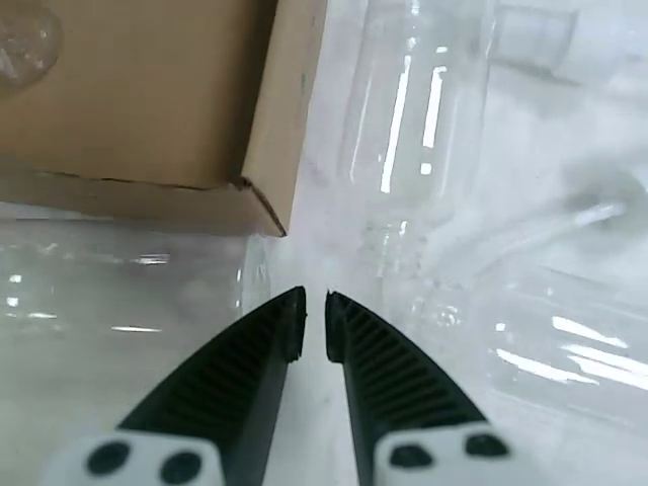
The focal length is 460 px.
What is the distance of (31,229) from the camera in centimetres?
17.0

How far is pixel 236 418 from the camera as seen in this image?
0.281 ft

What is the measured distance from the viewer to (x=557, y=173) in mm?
172

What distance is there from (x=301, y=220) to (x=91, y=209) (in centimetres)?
7.6

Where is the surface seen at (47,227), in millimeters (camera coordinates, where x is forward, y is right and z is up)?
(170, -105, 6)

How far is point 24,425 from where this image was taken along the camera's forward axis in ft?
0.508

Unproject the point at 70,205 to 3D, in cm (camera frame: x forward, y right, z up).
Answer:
(16.5, -9.4, 1.4)

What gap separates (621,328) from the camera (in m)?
0.157

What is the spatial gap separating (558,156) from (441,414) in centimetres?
12.7

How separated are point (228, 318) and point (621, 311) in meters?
0.136

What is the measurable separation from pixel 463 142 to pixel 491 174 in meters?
0.017

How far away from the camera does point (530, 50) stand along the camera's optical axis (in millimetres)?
187

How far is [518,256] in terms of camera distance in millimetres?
163

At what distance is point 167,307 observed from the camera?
0.530ft

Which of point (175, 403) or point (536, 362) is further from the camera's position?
point (536, 362)

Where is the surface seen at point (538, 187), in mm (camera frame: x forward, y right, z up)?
(170, 77, 21)

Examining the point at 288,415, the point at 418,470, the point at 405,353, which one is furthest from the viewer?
the point at 288,415

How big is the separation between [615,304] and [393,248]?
7.8 centimetres

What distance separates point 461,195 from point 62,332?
151mm

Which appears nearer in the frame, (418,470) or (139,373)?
(418,470)

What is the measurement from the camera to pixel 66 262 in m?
0.167

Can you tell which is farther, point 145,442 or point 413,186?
point 413,186

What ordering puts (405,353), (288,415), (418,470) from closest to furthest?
(418,470) < (405,353) < (288,415)
